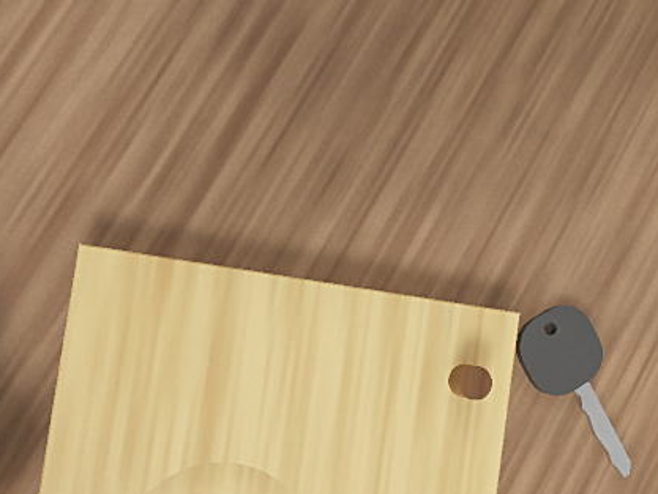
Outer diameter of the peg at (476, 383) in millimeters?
9mm
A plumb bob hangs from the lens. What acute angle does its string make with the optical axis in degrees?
10 deg
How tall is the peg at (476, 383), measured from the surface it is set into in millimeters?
10mm
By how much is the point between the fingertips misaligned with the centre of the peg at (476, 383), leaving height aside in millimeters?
45mm
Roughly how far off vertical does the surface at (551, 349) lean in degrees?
90 deg
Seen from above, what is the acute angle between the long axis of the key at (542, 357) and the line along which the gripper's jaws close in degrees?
62 deg
